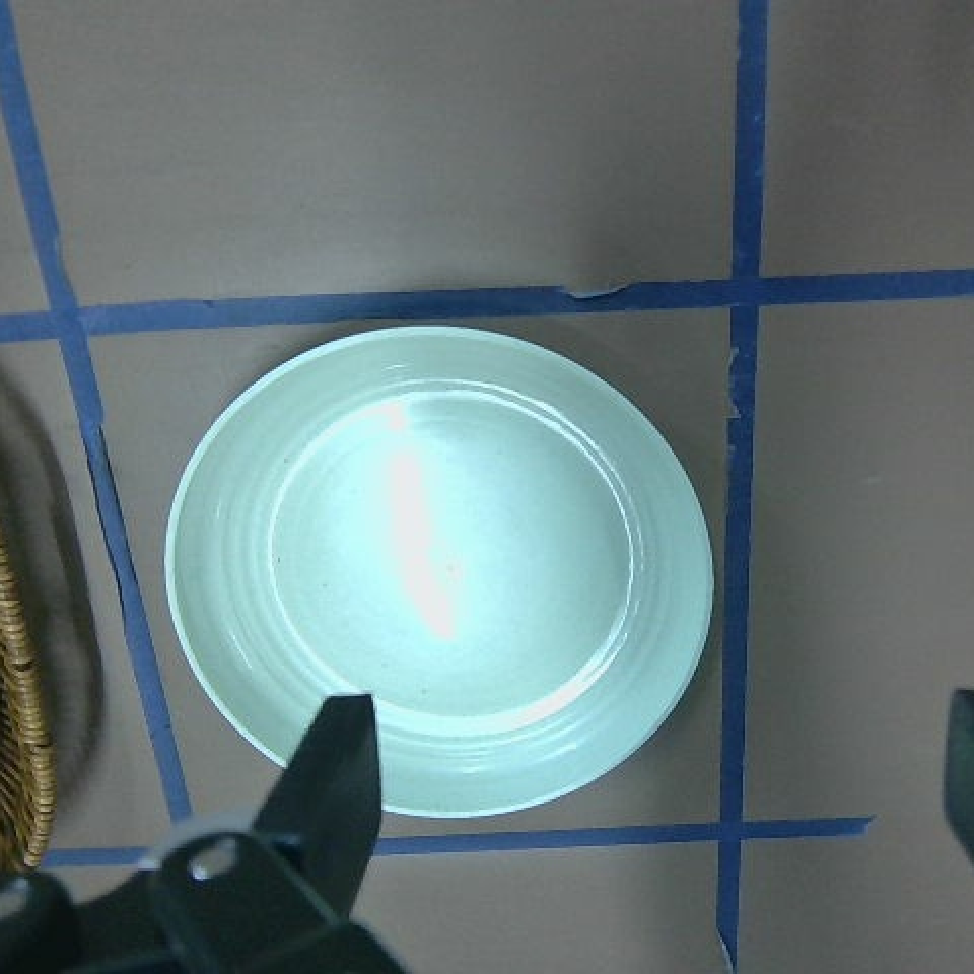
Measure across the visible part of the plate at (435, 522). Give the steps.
Real size ≈ 19.6 cm
Edge pixels: (189, 461), (691, 675)
Size in pixels = √((691 - 189)² + (675 - 461)²) = 546 px
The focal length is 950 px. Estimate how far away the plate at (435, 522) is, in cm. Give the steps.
Distance = focal length × real size / size in pixels = 950 × 19.6 / 546 = 34.1 cm
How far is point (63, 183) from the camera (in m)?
0.315
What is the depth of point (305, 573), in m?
0.360
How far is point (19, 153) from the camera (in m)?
0.311
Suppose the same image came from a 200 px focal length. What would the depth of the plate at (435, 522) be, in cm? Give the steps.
Distance = focal length × real size / size in pixels = 200 × 19.6 / 546 = 7.2 cm
